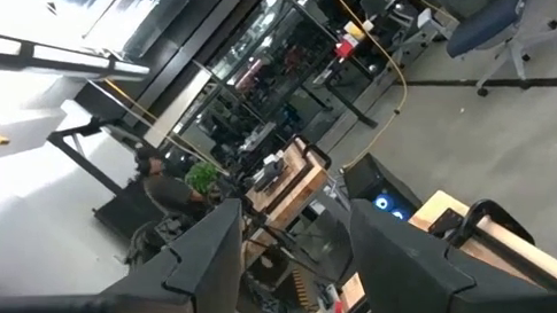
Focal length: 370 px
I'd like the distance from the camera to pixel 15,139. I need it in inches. 163.1 in.
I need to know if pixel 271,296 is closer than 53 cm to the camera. No.
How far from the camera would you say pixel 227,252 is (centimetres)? 8.3 cm.
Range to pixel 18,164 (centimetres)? 424.7 cm.
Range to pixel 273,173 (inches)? 83.8 in.
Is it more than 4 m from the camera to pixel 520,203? No.
